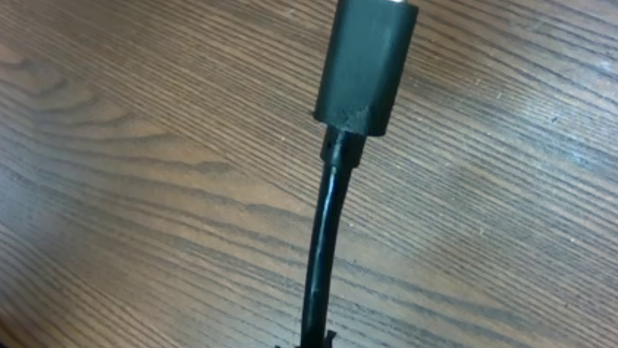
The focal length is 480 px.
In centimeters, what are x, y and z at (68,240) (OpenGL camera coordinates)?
(-17.0, -4.7, -33.5)

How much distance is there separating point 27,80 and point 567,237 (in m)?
0.37

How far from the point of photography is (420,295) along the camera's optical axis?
0.832 ft

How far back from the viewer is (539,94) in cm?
23.7

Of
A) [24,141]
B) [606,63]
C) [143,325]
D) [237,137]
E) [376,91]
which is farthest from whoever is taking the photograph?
[24,141]

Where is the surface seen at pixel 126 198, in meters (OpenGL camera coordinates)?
(-0.121, -0.017, -0.319)

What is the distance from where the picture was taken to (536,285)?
235mm

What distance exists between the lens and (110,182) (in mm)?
323

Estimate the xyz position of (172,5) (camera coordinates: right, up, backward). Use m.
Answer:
(-0.087, 0.107, -0.309)

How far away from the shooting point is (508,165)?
24.1 cm

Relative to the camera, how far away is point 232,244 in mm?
292

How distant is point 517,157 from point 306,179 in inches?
4.49

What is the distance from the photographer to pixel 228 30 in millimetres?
296

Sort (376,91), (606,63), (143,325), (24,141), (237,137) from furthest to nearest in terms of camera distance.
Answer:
(24,141)
(143,325)
(237,137)
(606,63)
(376,91)

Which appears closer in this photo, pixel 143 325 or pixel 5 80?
pixel 143 325

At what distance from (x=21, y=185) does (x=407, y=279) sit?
285 millimetres

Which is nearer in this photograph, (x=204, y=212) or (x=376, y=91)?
(x=376, y=91)

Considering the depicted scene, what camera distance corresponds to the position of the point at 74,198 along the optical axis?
33.4 cm

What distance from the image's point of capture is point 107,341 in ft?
1.06

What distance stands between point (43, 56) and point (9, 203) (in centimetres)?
11.1

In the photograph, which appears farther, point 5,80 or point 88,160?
point 5,80

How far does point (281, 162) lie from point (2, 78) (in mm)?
233

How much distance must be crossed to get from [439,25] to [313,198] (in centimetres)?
11.6
